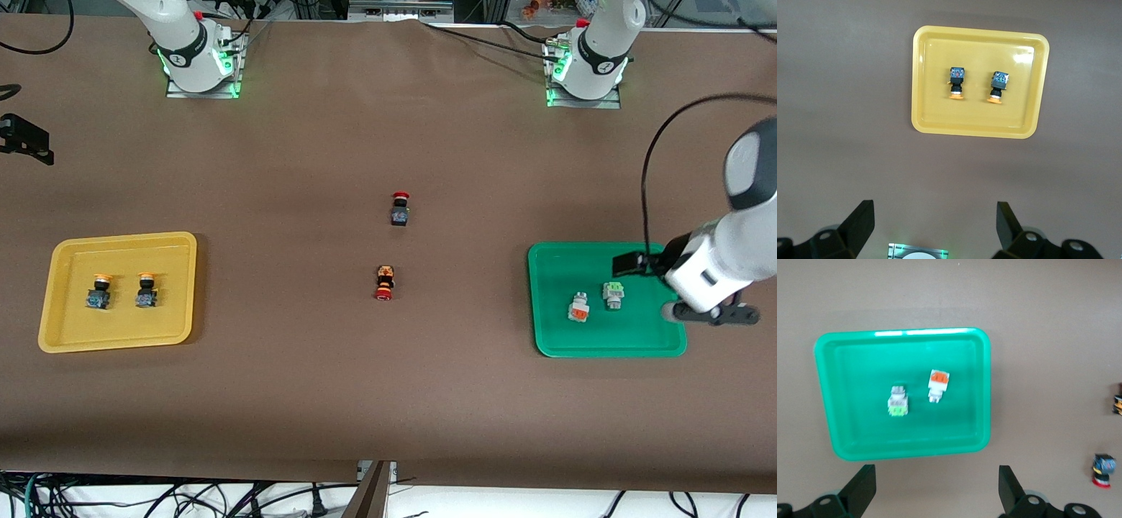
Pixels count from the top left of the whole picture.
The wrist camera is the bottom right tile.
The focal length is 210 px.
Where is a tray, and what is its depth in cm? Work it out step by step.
Pixel: (907, 449)
Opposite edges: (822, 397), (990, 390)
Span in pixels = √((990 - 822)² + (397 - 390)²) = 168 px
Real span ≈ 33.3 cm
Distance from the camera = focal length · real span / span in pixels = 210 · 33.3 / 168 = 41.6 cm
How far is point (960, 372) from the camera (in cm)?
44.6
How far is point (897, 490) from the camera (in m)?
0.50
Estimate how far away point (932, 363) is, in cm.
43.7
